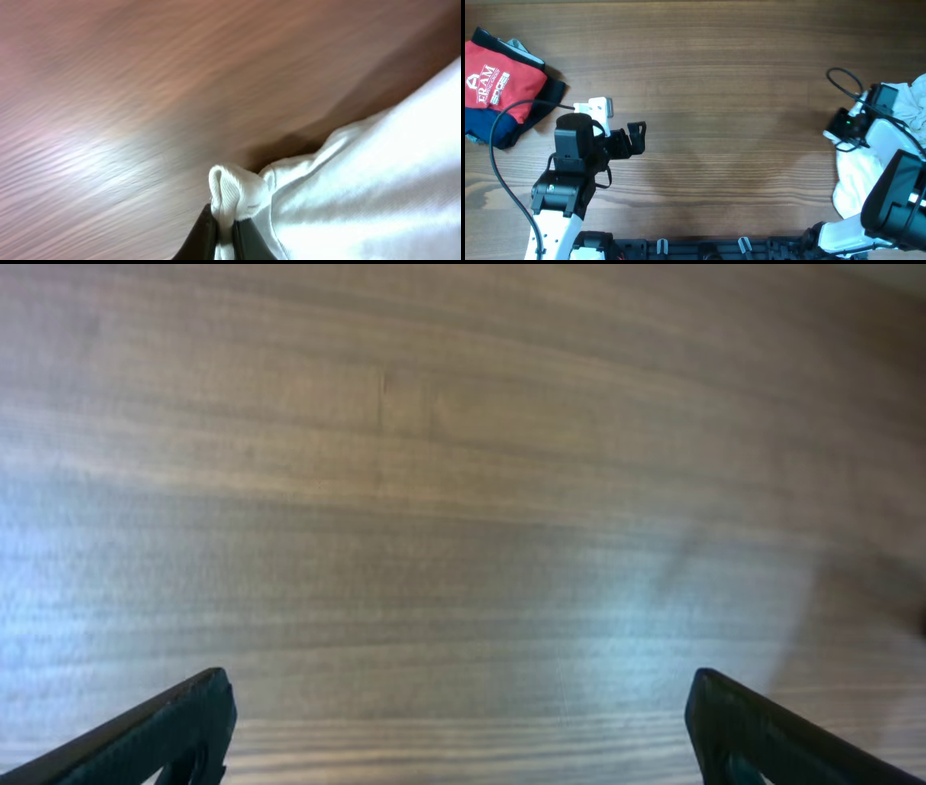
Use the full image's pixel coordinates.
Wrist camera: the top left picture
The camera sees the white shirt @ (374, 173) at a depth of 9.5 centimetres.
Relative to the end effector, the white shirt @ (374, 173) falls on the right.
